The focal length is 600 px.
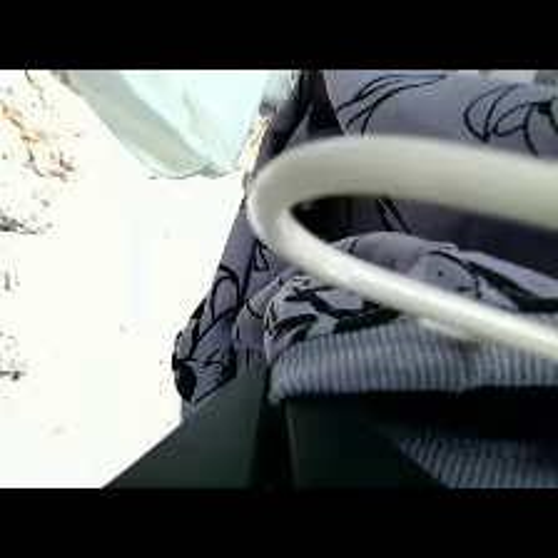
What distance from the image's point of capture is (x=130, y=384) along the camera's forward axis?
31.4cm

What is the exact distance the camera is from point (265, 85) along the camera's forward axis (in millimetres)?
315

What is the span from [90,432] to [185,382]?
5.5 centimetres

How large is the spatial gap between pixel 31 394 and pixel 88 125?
13.5 cm

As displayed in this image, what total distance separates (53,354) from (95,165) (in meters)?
0.096

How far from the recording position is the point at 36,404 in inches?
11.71

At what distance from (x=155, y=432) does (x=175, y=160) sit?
144 millimetres

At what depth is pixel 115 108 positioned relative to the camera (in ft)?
0.891

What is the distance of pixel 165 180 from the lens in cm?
30.7

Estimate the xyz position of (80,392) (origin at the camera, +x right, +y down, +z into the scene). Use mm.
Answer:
(-92, 53, 306)

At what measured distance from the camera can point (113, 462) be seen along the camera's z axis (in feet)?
1.039

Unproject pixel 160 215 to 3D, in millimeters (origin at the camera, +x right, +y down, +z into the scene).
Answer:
(-51, -38, 308)

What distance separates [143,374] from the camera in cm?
31.6

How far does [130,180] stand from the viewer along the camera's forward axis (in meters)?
0.299

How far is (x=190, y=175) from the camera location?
29.9 centimetres

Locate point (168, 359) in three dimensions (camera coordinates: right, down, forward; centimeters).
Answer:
(-4.9, 3.8, 32.0)

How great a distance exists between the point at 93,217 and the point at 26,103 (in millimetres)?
60

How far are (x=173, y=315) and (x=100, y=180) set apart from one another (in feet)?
0.256
